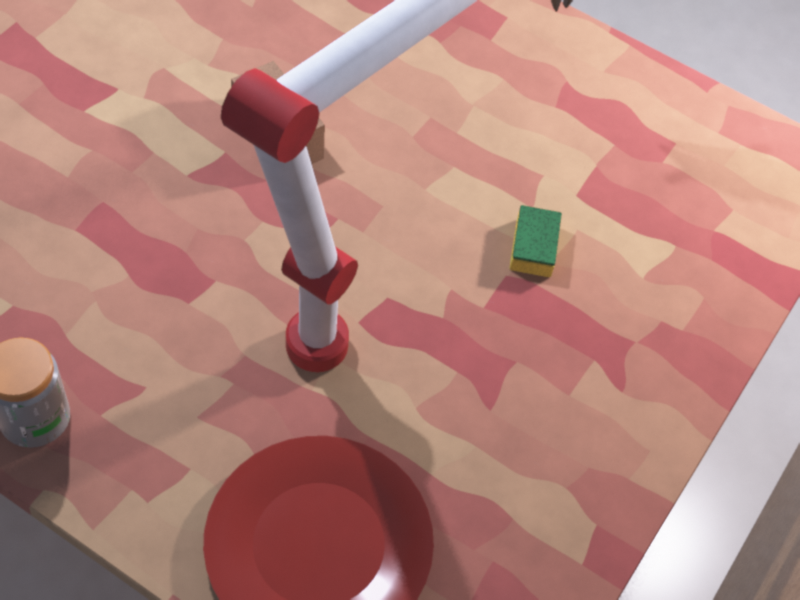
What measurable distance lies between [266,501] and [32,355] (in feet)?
1.029

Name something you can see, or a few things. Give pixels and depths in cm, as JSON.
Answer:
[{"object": "plate", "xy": [318, 526], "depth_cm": 148.7}, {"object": "jar", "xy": [31, 394], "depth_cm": 142.2}]

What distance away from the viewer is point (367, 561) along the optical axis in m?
1.468

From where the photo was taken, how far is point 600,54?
6.339ft

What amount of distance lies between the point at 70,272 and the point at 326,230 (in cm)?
45.3

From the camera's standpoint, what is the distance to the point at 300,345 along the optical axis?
1580 mm

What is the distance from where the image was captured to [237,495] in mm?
1490

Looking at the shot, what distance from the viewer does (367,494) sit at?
1.511 meters

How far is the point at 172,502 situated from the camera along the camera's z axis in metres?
1.494

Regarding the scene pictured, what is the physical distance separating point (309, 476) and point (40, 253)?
0.472m

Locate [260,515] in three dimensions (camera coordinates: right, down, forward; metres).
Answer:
(-0.161, 0.249, 1.489)

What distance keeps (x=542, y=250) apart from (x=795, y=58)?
5.104ft

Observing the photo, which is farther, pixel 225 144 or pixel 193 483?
pixel 225 144

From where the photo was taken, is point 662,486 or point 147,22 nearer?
point 662,486

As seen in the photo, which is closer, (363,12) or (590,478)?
(590,478)

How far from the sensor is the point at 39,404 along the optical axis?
144.1 cm

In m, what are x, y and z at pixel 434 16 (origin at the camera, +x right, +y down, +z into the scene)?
(0.034, -0.278, 1.261)

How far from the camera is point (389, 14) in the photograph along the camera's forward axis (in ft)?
4.046
